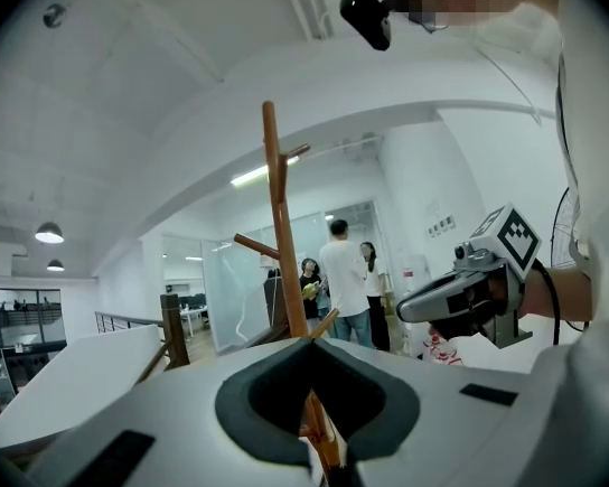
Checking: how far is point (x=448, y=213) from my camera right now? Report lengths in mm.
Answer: 1059 millimetres
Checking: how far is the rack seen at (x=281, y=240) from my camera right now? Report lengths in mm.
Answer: 312 millimetres
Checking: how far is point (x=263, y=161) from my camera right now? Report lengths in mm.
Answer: 1246 millimetres
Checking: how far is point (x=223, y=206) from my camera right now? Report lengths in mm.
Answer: 3579 millimetres
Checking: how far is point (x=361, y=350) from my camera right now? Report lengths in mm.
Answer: 87 millimetres
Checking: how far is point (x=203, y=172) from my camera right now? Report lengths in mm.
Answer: 1254 millimetres
